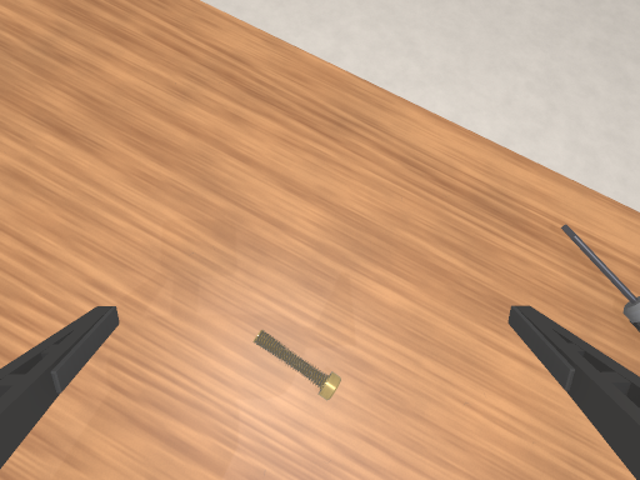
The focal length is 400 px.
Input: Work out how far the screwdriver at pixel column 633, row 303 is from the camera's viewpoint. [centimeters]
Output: About 27.2 cm.
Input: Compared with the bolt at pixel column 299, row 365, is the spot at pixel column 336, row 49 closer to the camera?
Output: Nope.
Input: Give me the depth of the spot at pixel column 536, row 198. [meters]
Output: About 0.310 m.
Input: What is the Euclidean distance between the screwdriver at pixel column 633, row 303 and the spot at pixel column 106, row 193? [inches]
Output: About 14.5 in.
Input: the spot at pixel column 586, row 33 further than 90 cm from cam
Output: Yep.
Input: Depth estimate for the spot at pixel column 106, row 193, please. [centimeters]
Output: About 27.4 cm.
